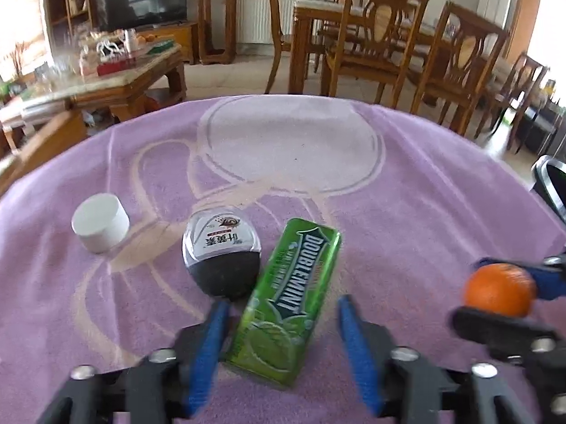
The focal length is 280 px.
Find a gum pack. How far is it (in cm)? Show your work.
Location: (288, 303)
Opposite edges: (256, 285), (319, 313)
Size in pixels = √((319 - 256)² + (313 - 285)²) = 69 px
True size ≈ 2.9 cm
Depth = focal length · true size / size in pixels = 280 · 2.9 / 69 = 11.8 cm
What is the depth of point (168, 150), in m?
0.202
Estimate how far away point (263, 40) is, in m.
2.642
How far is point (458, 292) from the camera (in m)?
0.139
